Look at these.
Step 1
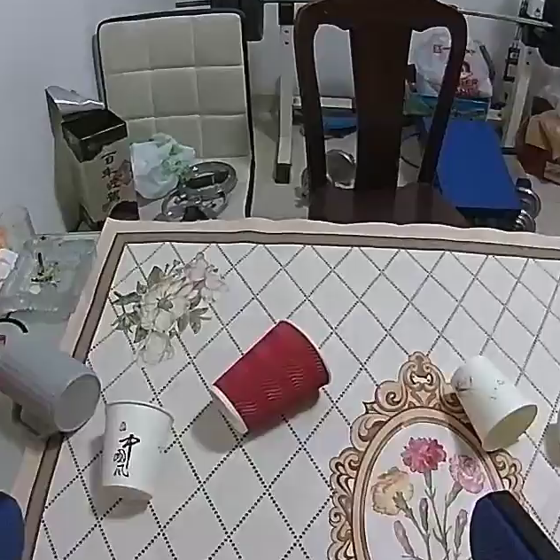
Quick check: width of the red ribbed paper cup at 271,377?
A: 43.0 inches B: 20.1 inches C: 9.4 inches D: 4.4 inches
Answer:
D: 4.4 inches
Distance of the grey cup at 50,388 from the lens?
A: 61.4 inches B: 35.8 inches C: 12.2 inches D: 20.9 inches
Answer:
D: 20.9 inches
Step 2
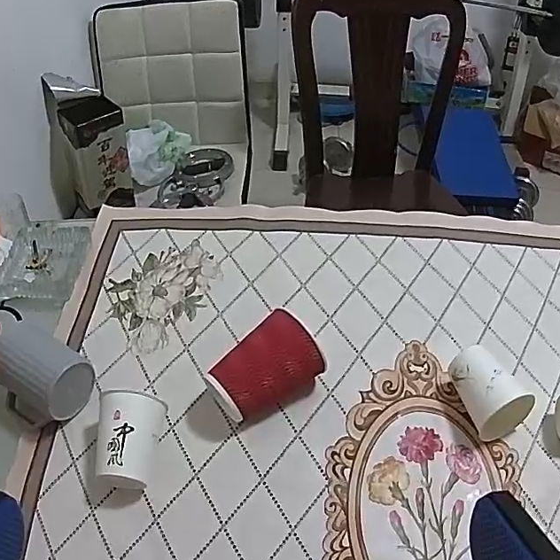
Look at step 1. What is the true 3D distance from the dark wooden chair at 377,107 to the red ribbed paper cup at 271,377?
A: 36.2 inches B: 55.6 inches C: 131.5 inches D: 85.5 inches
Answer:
A: 36.2 inches
